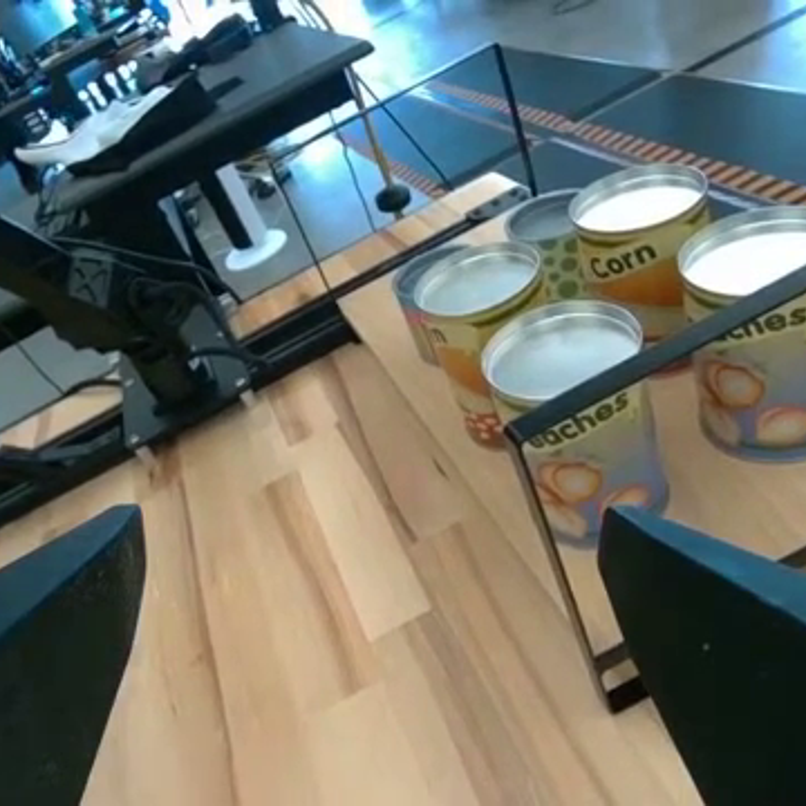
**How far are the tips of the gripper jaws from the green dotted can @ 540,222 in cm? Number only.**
43.4

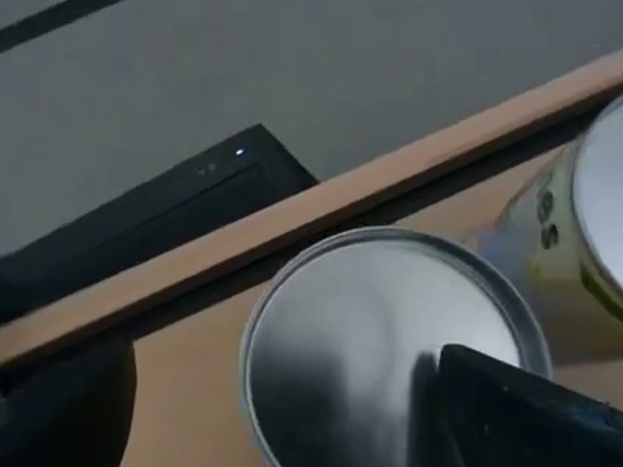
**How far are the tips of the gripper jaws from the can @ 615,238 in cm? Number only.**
7.8

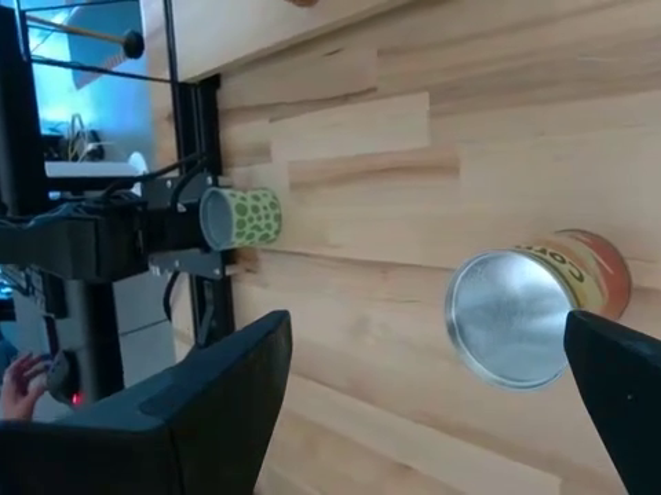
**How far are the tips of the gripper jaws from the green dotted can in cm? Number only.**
37.0

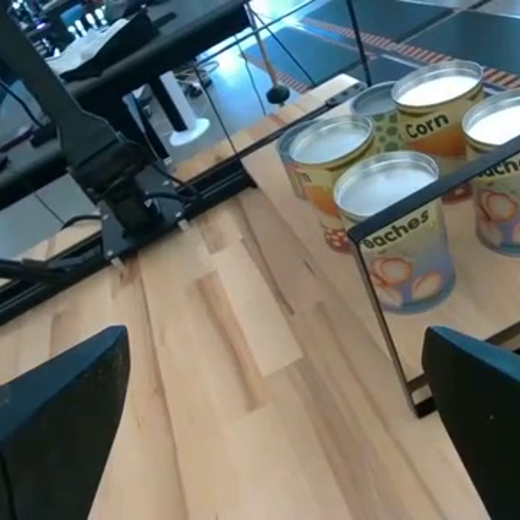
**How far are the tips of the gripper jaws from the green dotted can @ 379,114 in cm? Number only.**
34.4

